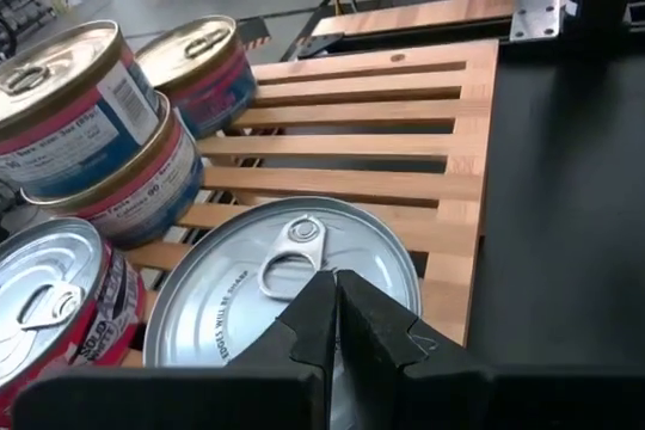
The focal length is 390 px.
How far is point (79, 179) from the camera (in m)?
0.164
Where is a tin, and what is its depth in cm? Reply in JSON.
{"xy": [232, 284], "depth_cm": 13.6}
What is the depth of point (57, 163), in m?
0.156
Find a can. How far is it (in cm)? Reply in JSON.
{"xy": [56, 118], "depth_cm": 14.4}
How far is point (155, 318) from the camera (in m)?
0.132
